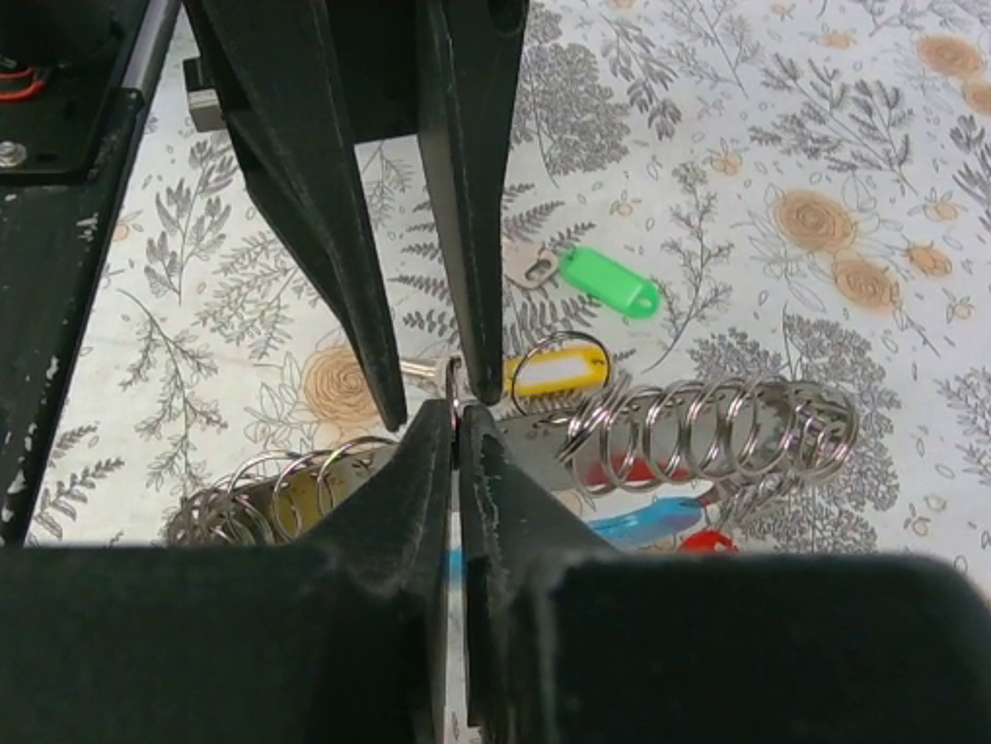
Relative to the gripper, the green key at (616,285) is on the right.
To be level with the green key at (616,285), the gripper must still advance 0.150m.
